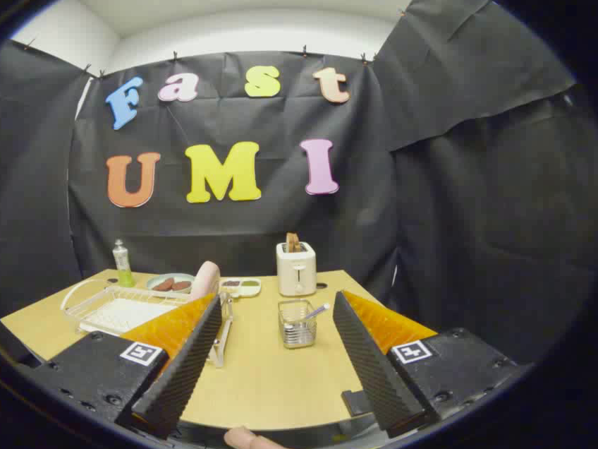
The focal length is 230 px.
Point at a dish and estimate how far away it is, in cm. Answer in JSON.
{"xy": [168, 282], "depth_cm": 78.5}
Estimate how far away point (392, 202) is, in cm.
107.6
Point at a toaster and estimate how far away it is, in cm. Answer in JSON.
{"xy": [295, 270], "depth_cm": 69.4}
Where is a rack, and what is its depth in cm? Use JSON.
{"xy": [117, 308], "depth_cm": 48.7}
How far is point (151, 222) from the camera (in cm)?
96.5
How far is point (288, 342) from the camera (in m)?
0.402
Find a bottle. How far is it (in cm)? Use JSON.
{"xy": [123, 264], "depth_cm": 69.9}
